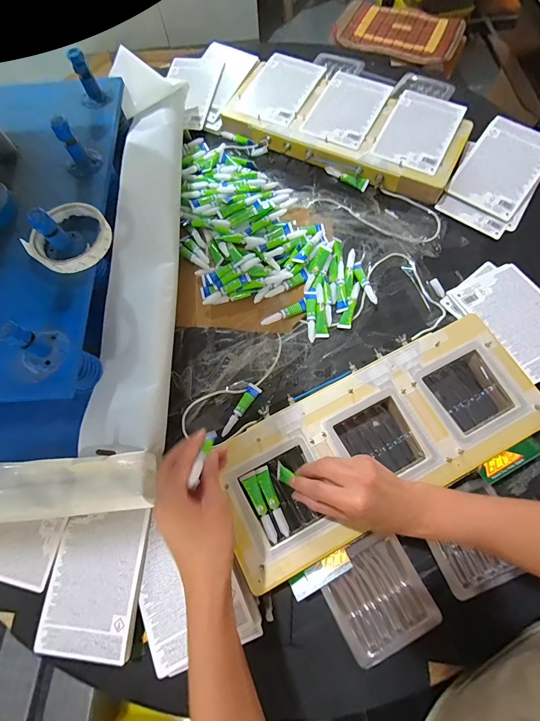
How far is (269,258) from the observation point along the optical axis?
52.1 cm

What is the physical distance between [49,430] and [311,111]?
0.66 meters

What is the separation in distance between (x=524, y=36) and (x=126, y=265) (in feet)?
5.34

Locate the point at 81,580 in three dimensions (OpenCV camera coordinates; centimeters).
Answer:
(-22.7, 26.3, 40.1)

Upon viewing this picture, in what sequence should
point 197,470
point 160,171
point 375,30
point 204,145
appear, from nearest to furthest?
point 197,470 < point 160,171 < point 204,145 < point 375,30

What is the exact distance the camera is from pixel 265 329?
50.6cm

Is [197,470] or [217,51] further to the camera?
[217,51]

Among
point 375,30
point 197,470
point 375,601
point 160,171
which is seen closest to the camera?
point 197,470

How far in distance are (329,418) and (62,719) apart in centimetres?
66.2

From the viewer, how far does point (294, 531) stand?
39.3 centimetres

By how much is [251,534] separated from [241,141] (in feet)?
2.20

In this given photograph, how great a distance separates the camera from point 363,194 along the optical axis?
1.939 feet

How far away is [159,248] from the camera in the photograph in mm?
464

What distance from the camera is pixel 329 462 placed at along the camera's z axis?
34.4 centimetres

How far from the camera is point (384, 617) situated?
0.37 meters

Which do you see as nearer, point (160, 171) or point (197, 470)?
point (197, 470)

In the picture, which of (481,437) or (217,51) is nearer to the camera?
(481,437)

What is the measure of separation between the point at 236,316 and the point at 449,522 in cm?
37.4

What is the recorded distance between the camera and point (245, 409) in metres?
0.47

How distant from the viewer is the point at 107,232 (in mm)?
393

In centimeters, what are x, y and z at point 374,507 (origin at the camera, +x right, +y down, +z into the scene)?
(9.8, 13.8, 31.5)

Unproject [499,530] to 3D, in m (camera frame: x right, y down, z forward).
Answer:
(0.215, 0.159, 0.313)

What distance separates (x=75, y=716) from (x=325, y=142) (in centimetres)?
104.5
